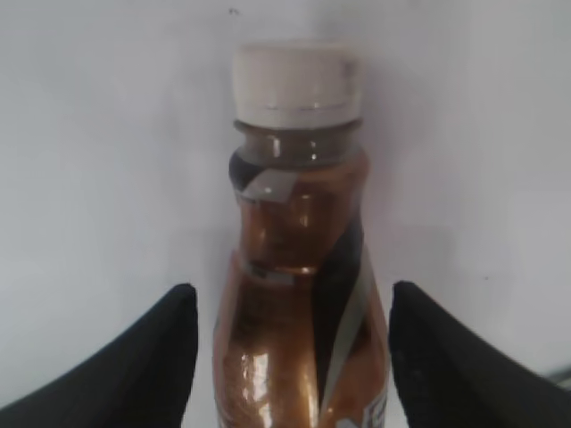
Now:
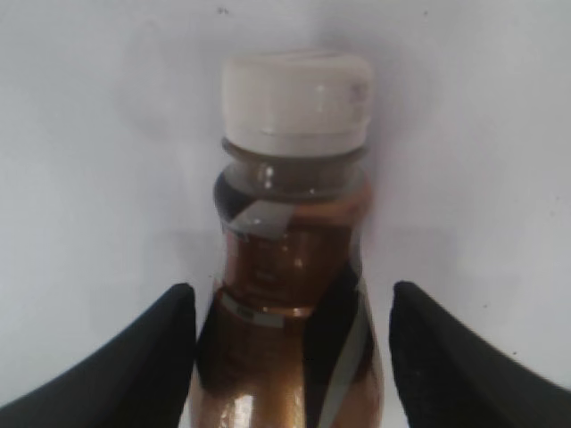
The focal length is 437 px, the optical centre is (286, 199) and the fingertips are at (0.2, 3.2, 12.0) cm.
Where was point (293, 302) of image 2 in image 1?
[301, 262]
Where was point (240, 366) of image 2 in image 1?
[256, 322]
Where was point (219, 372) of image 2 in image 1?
[238, 328]
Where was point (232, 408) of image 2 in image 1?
[250, 361]
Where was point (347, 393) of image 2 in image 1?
[351, 350]
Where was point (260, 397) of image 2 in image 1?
[274, 350]
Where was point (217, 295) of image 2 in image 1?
[235, 260]
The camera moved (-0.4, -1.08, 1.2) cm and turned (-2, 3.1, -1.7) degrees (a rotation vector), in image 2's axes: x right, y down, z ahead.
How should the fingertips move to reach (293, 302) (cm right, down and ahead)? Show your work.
Same point in image 1: (301, 262)
Lens distortion: small
Without the rotation = (301, 262) rotated by (2, -3.1, 1.7) degrees = (276, 247)
Parallax in y = 247 - 302 = -55 px
Pixels from centre = 247 - 199 = 48 px
Depth = (focal length * move down - pixels from centre * move ahead) / parallax = (437 * (-1.08) - 48 * 1.2) / (-55) = (-471.96 - 57.6) / (-55) = -529.56 / (-55) = 9.6 cm
Right of the camera = (x - centre x) * depth / focal length = (293 - 286) * 9.6 / 437 = 0.2 cm
Down from the camera = (y - centre y) * depth / focal length = (302 - 199) * 9.6 / 437 = 2.3 cm
Offset = (right, down, depth) - fingertips = (0.2, 2.3, 9.6) - (0.2, 3.2, 12.0) = (0.0, -0.9, -2.4) cm
Would closing now pinch that exact spot? maybe
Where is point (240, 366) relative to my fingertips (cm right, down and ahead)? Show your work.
Same point in image 1: (256, 322)
Lens distortion: small
Without the rotation = (256, 322) rotated by (2, -3.1, 1.7) degrees = (229, 305)
Parallax in y = 305 - 366 = -61 px
Pixels from centre = 305 - 199 = 106 px
Depth = (focal length * move down - pixels from centre * move ahead) / parallax = (437 * (-1.08) - 106 * 1.2) / (-61) = (-471.96 - 127.2) / (-61) = -599.16 / (-61) = 9.8 cm
Right of the camera = (x - centre x) * depth / focal length = (240 - 286) * 9.8 / 437 = -1.0 cm
Down from the camera = (y - centre y) * depth / focal length = (366 - 199) * 9.8 / 437 = 3.7 cm
Offset = (right, down, depth) - fingertips = (-1.0, 3.7, 9.8) - (0.2, 3.2, 12.0) = (-1.2, 0.5, -2.2) cm
Would closing now pinch that exact spot? yes
